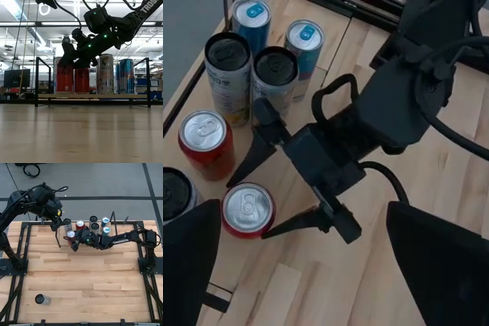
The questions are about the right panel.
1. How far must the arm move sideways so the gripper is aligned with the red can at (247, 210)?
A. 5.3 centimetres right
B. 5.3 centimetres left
B. 5.3 centimetres left
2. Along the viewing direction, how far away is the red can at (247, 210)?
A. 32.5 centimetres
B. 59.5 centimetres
A. 32.5 centimetres
